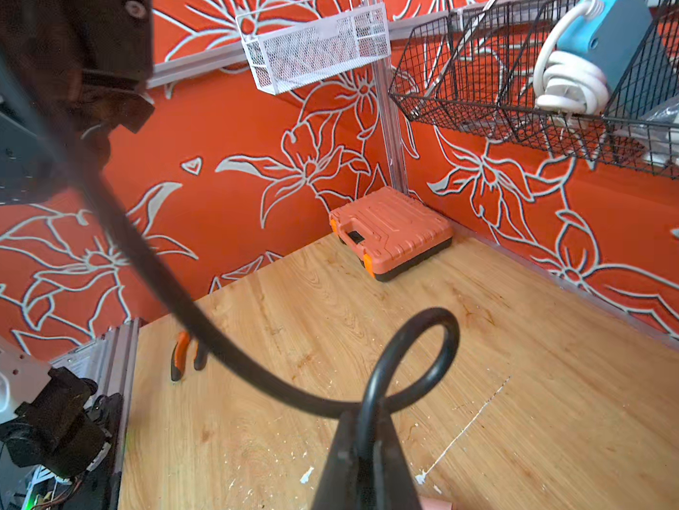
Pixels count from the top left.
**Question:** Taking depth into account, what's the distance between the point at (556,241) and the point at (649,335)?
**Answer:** The estimated distance from the point at (649,335) to the point at (556,241) is 18.1 centimeters.

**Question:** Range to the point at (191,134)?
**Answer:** Measured from the camera, the point at (191,134) is 68.7 centimeters away.

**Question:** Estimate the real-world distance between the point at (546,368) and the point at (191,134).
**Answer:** Measured in 3D, the distance from the point at (546,368) to the point at (191,134) is 74.3 centimeters.

